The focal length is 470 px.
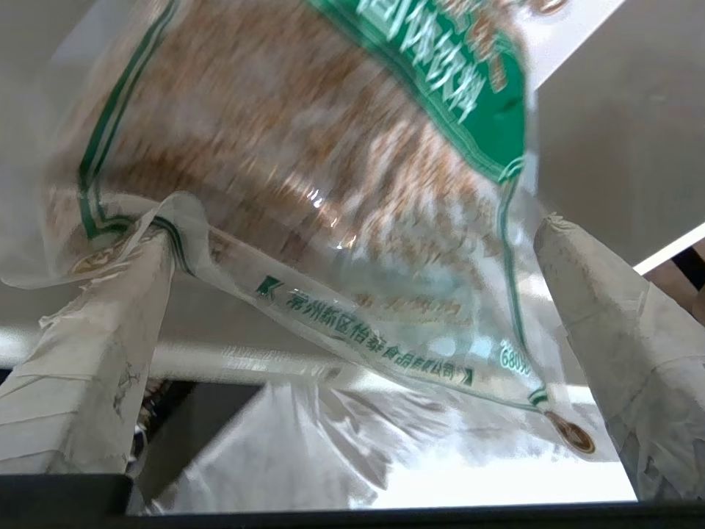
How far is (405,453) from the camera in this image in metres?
0.743

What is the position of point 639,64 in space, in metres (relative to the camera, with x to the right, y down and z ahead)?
(0.171, -0.120, 0.297)

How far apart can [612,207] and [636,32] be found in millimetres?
111

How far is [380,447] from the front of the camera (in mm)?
738

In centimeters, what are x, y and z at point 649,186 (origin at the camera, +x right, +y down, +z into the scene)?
(16.6, -4.4, 27.8)

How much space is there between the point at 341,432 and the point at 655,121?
0.624 metres

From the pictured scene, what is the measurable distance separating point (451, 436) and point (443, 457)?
36 millimetres

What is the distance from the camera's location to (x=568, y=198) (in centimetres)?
32.0

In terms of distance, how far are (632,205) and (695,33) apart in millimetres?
98

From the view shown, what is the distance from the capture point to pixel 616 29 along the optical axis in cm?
31.4

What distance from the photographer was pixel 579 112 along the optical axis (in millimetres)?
325

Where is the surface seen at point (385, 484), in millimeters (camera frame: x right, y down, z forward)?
(50, 339, 734)

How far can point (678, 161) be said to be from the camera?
0.881 ft

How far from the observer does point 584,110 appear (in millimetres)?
322

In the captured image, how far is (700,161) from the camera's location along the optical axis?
0.852 ft

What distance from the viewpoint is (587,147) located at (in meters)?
0.316
